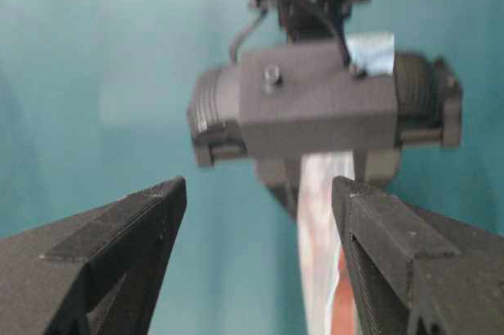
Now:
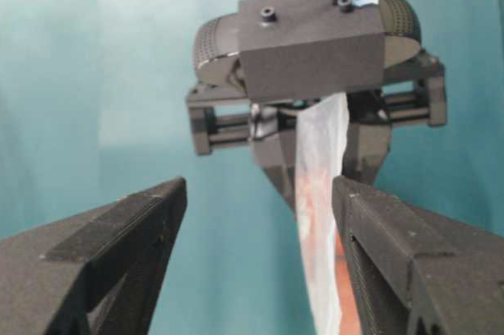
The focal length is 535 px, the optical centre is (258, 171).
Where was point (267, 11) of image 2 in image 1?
[272, 73]
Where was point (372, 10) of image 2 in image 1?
[386, 80]
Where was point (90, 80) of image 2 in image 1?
[90, 51]
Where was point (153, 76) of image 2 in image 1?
[155, 50]
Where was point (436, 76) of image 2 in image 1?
[452, 100]
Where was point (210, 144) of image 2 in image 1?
[212, 157]
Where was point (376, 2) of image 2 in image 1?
[390, 70]
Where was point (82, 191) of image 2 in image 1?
[83, 167]
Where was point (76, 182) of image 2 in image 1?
[77, 158]
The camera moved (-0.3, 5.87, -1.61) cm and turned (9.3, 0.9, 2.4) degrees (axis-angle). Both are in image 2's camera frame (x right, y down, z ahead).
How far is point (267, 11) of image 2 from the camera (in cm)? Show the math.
In image 1: (272, 73)
Lens distortion: small
Corrected for the turn = (272, 73) rotated by (-9.3, -0.9, -2.4) degrees = (261, 161)
Parallax in y = 161 - 11 = 150 px
Pixels from centre = 161 - 171 = -10 px
Depth = (focal length * move down - pixels from centre * move ahead) / parallax = (535 * 5.87 - (-10) * (-1.61)) / 150 = (3140.45 - 16.1) / 150 = 3124.35 / 150 = 20.8 cm
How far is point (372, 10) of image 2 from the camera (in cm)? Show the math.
In image 1: (386, 80)
Lens distortion: small
Corrected for the turn = (386, 80) rotated by (-9.3, -0.9, -2.4) degrees = (373, 163)
Parallax in y = 163 - 10 = 153 px
Pixels from centre = 163 - 171 = -8 px
Depth = (focal length * move down - pixels from centre * move ahead) / parallax = (535 * 5.87 - (-8) * (-1.61)) / 153 = (3140.45 - 12.88) / 153 = 3127.57 / 153 = 20.4 cm
